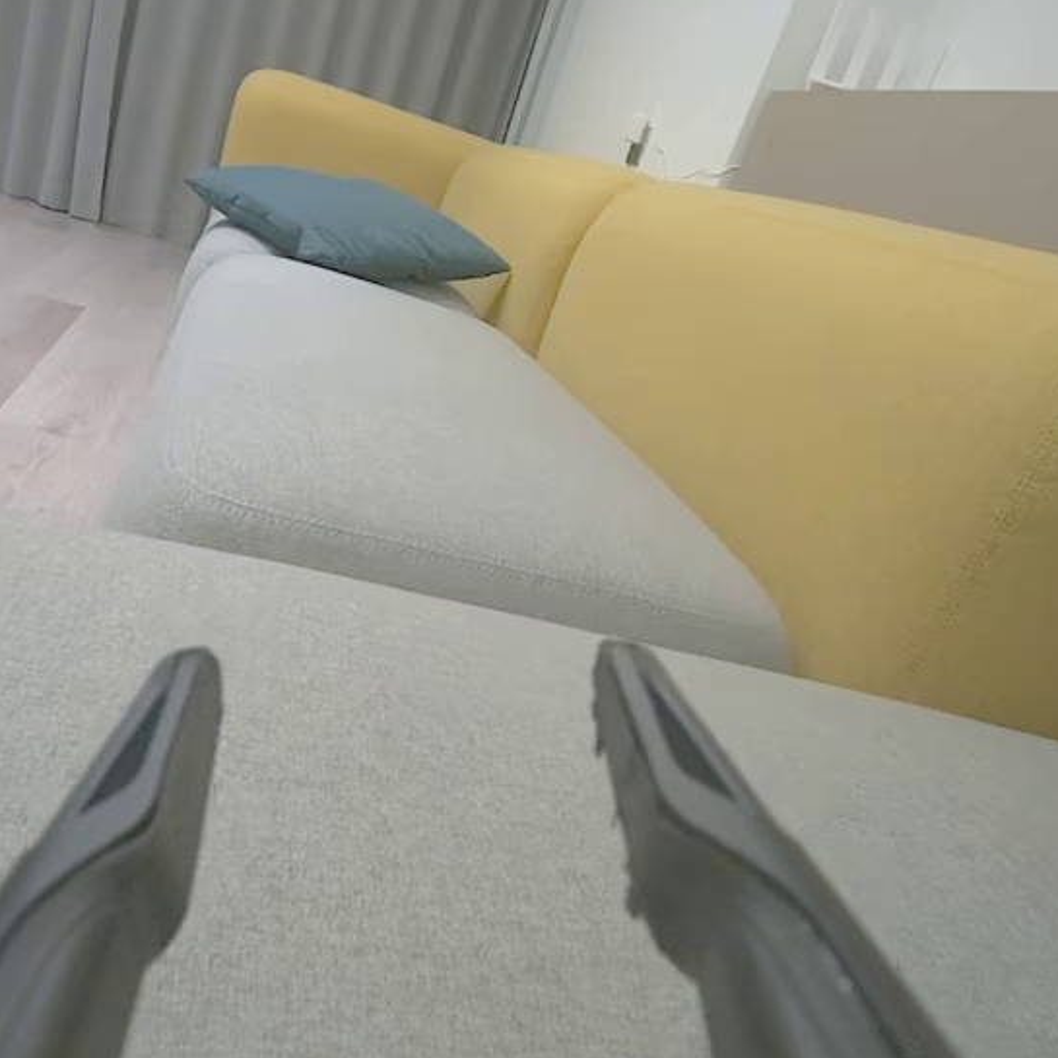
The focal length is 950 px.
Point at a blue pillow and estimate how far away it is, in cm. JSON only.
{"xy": [334, 224], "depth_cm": 168.5}
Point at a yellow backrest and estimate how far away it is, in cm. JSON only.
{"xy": [991, 441], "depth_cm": 70.9}
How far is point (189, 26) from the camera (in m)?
3.335
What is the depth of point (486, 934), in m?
0.292
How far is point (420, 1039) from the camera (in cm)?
25.3
